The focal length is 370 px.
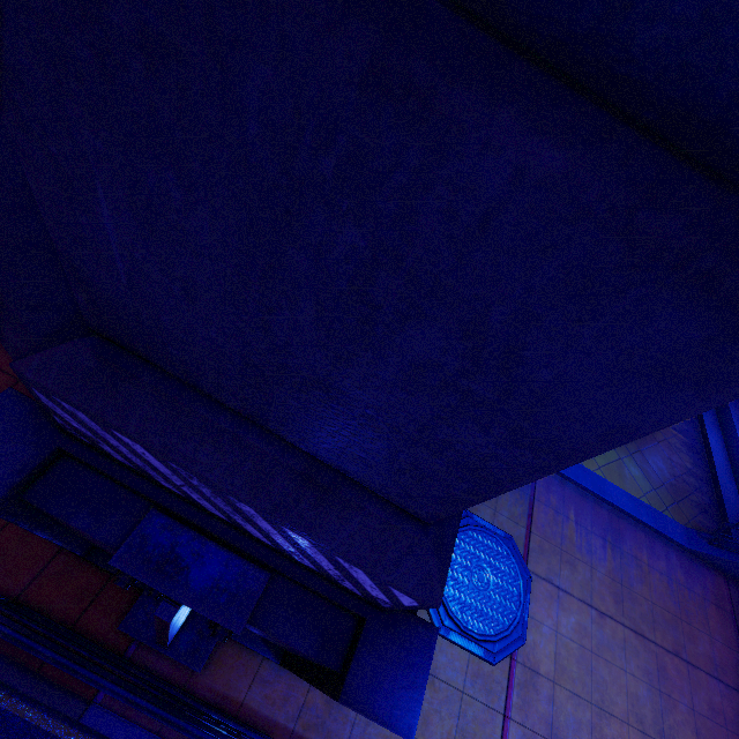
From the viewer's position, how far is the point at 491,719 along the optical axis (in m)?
5.22

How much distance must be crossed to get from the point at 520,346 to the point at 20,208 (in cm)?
343

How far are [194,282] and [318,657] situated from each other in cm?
295

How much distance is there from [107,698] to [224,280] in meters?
5.36

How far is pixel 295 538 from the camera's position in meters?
2.43

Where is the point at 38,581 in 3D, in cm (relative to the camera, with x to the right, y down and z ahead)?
(-389, 249, 435)

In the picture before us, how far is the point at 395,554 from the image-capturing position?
2188mm

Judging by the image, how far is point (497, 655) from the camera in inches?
222

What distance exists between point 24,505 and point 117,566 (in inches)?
36.5

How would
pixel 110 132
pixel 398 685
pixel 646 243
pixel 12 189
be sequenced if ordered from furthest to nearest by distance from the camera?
pixel 398 685 > pixel 12 189 > pixel 110 132 > pixel 646 243

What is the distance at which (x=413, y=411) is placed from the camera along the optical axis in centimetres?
138

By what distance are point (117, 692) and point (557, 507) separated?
24.4 ft

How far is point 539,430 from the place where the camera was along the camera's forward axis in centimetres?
119

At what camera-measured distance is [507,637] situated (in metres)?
5.79

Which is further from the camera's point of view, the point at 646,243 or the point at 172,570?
the point at 172,570

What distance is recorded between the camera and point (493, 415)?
122 cm

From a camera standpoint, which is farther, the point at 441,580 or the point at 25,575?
the point at 25,575

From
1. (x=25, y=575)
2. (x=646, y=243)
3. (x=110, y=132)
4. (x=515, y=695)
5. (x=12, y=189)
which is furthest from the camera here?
(x=515, y=695)

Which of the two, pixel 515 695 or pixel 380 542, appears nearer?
pixel 380 542

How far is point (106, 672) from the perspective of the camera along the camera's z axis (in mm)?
3303

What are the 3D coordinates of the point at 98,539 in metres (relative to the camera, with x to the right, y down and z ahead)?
(-2.01, 1.27, 2.75)

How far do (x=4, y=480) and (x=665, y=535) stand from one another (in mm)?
10962

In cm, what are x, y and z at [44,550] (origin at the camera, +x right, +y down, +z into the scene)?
(-397, 220, 451)
